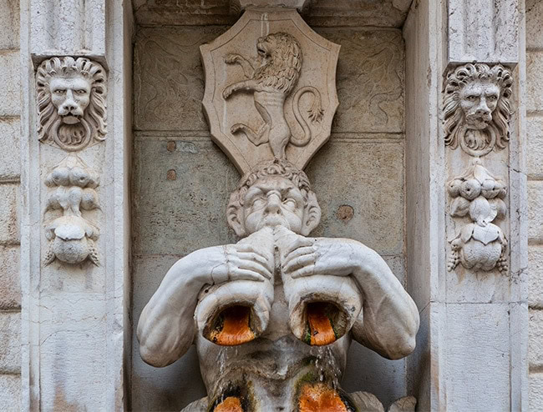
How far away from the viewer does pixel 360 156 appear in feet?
23.4

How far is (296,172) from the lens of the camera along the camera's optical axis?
6719 mm

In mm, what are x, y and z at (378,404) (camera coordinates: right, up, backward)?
(451, -844, -6320)

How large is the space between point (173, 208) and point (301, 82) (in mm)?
854

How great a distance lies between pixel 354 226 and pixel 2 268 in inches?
64.9

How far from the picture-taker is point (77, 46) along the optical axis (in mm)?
6398

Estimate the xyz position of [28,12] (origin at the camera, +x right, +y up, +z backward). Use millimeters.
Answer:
(-1060, 844, -6512)

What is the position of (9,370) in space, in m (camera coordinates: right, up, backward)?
(-1.17, -0.73, -6.64)

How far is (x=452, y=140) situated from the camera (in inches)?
255

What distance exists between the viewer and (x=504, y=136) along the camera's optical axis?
6.48m

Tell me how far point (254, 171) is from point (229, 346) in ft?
2.96

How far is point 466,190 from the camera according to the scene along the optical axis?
6367 millimetres

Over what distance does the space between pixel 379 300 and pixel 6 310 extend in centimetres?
176

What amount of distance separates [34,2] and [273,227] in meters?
1.42

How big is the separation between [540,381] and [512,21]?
5.31 feet

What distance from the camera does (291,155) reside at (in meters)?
6.99

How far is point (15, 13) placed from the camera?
22.9ft

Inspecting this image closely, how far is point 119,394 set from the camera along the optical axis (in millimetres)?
6219
